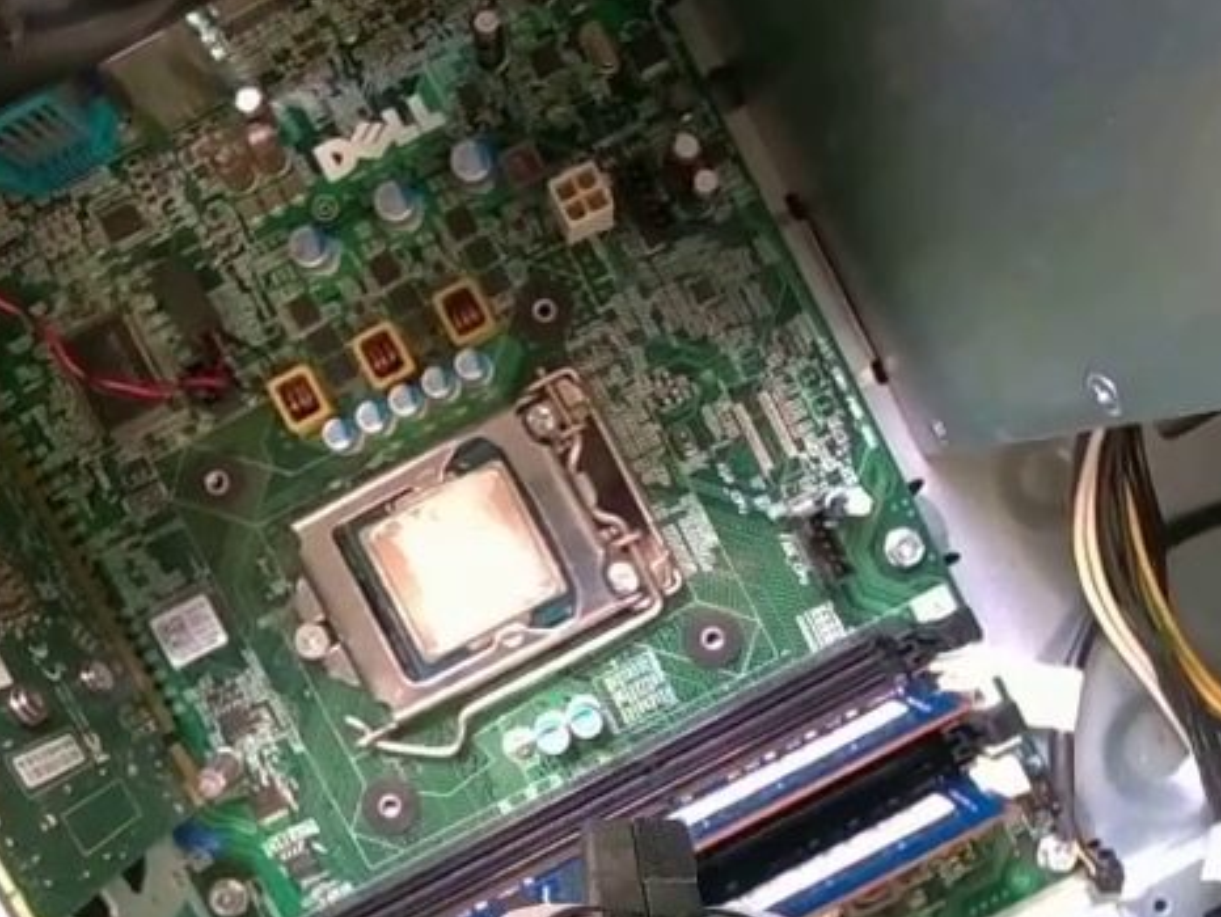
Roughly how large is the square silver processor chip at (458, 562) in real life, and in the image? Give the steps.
Real size ≈ 3.2 cm
Edge pixels: (391, 596), (536, 524)
Apparent size = √((536 - 391)² + (596 - 524)²) = 162 px
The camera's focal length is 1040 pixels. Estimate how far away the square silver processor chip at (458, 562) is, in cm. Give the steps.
Depth = focal length · real size / apparent size = 1040 · 3.2 / 162 = 20.5 cm
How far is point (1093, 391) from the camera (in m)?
0.147
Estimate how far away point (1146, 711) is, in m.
0.226
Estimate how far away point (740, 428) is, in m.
0.211
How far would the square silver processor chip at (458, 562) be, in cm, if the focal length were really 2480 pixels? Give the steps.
Depth = focal length · real size / apparent size = 2480 · 3.2 / 162 = 49.0 cm
